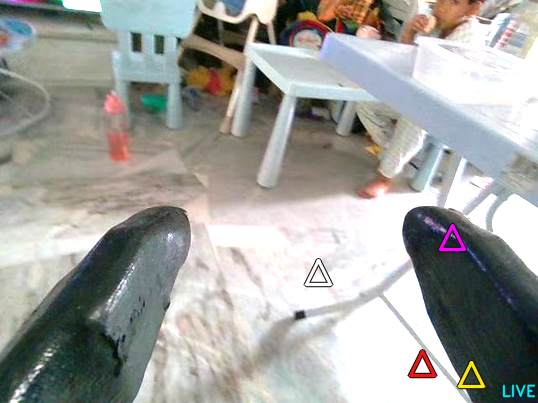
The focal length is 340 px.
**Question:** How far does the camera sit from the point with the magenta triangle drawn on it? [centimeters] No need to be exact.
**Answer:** approx. 8 centimeters

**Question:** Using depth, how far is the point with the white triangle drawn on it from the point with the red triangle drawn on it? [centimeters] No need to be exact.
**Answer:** approx. 40 centimeters

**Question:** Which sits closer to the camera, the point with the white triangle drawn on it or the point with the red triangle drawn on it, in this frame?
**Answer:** the point with the red triangle drawn on it

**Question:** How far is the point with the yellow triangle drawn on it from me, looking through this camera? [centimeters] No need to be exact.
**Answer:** approx. 7 centimeters

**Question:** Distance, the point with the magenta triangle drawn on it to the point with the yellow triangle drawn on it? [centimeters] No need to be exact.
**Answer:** approx. 3 centimeters

